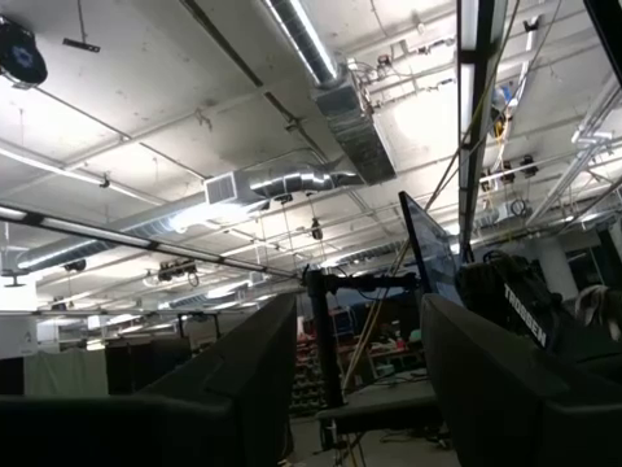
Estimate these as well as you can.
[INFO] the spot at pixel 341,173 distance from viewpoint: 12.4 ft
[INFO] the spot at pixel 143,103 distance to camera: 9.7 ft
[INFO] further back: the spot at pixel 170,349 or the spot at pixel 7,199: The spot at pixel 170,349
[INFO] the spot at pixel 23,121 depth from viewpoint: 9.4 ft
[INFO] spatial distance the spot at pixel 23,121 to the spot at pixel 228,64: 4.8 ft
